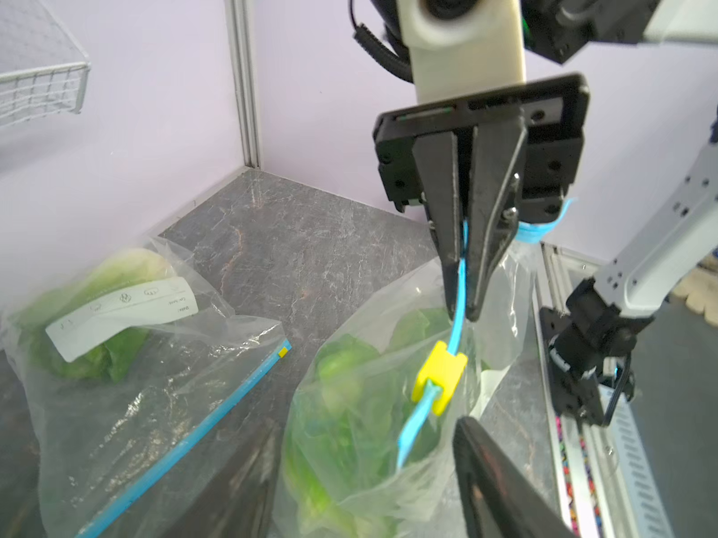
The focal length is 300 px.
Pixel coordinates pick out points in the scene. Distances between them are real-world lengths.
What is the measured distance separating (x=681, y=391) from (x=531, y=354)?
9.80 inches

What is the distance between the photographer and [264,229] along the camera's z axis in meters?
0.63

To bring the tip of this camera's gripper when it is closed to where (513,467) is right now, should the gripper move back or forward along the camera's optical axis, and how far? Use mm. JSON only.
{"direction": "back", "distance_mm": 23}

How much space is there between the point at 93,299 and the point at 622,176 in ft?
2.96

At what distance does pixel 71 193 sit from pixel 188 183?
225 mm

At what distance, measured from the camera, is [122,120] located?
0.50 meters

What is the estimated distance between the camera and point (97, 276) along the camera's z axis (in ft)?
1.22

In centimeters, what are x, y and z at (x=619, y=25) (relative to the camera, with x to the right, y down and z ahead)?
(14.2, -12.4, 16.1)

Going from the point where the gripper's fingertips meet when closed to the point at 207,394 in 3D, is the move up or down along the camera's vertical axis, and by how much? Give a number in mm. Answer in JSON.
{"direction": "down", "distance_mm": 100}

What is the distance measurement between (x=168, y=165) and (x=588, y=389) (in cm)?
82.5

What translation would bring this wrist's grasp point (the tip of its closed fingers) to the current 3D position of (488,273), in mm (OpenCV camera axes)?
(55, -47, 33)

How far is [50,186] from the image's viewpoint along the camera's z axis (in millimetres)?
432

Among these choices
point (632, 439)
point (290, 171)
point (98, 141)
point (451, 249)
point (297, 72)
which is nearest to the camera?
point (451, 249)

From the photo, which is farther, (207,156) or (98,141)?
(207,156)

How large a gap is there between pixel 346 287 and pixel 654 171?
64.1 centimetres

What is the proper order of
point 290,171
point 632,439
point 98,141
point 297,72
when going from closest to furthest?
point 632,439 → point 98,141 → point 297,72 → point 290,171

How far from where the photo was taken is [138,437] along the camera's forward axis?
1.135 ft

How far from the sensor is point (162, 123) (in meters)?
0.56

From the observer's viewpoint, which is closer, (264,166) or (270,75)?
(270,75)

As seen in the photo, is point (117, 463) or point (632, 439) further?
point (632, 439)

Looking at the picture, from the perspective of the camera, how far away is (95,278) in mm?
370

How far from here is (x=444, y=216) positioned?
0.13m

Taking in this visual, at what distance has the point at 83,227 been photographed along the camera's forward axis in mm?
487

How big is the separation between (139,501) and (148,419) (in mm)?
79

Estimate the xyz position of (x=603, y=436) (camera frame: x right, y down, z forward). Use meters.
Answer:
(0.343, 0.220, 0.423)

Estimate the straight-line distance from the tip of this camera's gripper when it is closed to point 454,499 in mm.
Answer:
335

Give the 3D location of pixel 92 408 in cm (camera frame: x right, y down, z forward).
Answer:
(-31.4, 15.4, 36.0)
